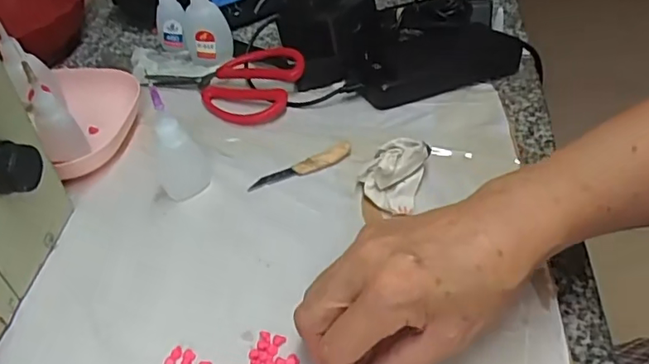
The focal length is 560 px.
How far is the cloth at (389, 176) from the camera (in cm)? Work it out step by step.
Edge pixels: (404, 137), (381, 210)
Real span parallel to the image plane ≈ 5.4 cm
Apparent span = √((404 - 381)² + (210 - 137)²) = 77 px
Depth = focal length · real span / apparent span = 560 · 5.4 / 77 = 39.3 cm
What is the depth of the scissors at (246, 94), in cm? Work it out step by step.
Edge pixels: (200, 92), (303, 72)
Real span parallel to the image plane ≈ 9.8 cm
Apparent span = √((303 - 200)² + (92 - 72)²) = 105 px
Depth = focal length · real span / apparent span = 560 · 9.8 / 105 = 52.3 cm
